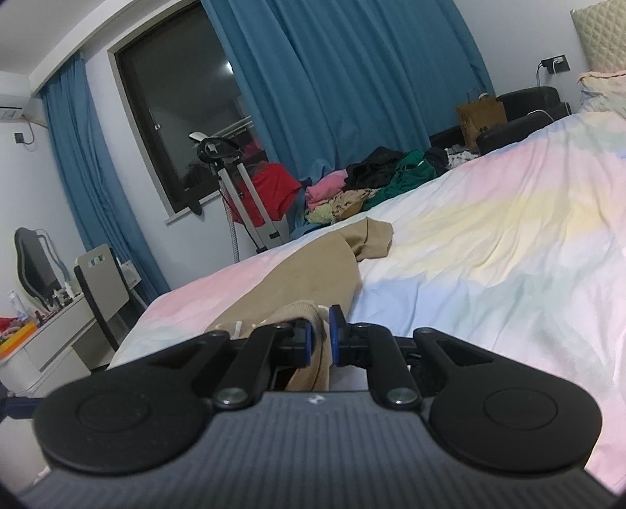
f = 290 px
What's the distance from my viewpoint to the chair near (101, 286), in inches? Looks like 45.2in.
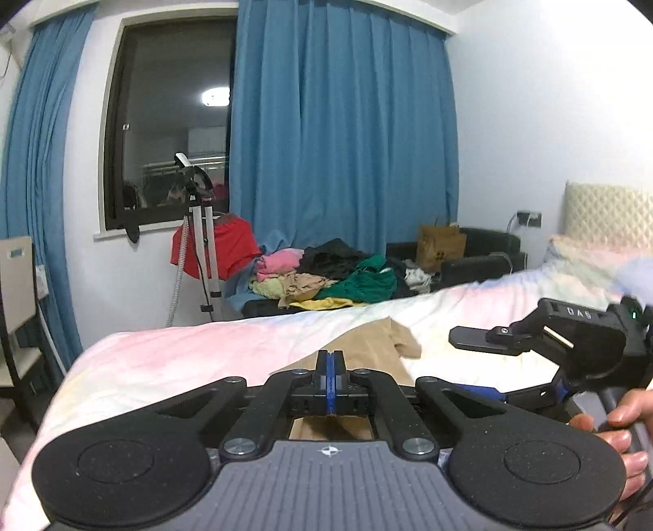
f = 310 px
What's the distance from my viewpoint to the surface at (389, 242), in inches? Looks like 75.8in.
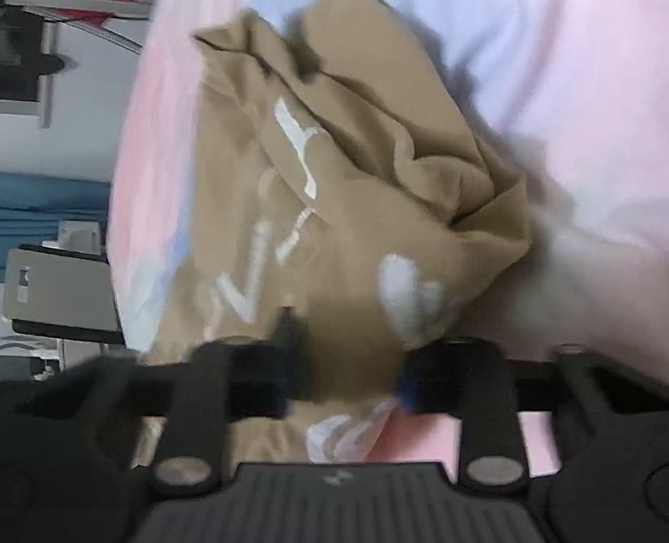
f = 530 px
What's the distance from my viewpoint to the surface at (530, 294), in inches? Looks like 5.1in.
